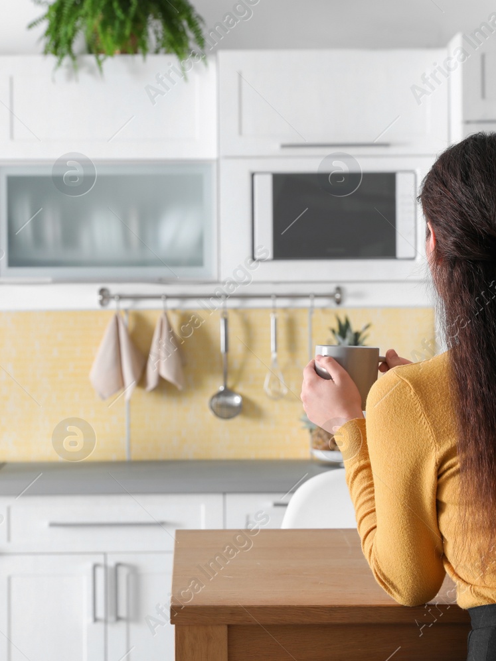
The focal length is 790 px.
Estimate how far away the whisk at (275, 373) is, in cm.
281.2
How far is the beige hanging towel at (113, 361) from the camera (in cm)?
270.3
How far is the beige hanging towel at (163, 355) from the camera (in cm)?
272.5
